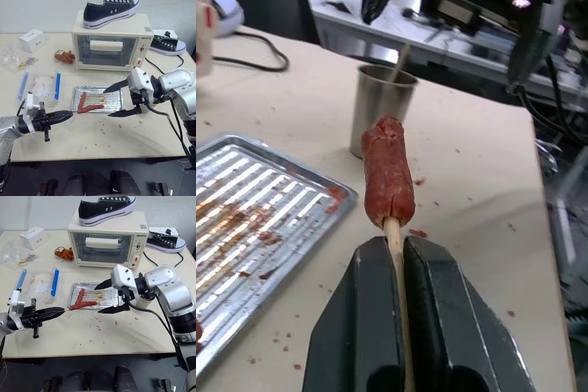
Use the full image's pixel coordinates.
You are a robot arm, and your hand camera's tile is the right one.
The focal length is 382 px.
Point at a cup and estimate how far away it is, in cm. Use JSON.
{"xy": [381, 108], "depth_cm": 37.0}
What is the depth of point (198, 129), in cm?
37.6
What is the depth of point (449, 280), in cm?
7.4
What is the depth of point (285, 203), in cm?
30.5
